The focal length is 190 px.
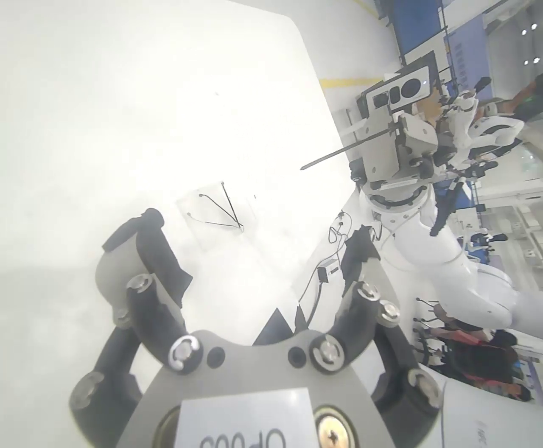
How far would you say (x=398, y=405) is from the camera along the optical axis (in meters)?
0.060

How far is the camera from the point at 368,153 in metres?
0.172

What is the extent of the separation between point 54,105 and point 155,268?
0.895 feet

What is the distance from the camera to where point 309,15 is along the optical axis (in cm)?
233.0

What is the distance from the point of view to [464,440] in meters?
0.267

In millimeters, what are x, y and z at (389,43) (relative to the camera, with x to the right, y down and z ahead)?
(3008, -4206, 4448)

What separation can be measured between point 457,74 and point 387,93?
6813 mm

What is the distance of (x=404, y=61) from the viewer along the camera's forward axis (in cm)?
452.3

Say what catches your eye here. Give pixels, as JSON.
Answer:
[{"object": "clear square sheet", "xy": [200, 212]}, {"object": "thin black zip tie", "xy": [228, 203]}]

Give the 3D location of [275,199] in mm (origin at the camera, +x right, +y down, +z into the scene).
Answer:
(32, -54, 434)

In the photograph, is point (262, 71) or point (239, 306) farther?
point (262, 71)

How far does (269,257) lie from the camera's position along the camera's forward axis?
0.398m

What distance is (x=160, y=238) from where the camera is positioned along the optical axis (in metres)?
0.099

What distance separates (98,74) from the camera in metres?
0.244

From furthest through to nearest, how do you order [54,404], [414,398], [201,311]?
[201,311]
[54,404]
[414,398]

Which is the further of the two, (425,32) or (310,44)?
(425,32)

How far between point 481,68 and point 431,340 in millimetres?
5853

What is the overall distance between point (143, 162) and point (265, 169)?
0.788 feet
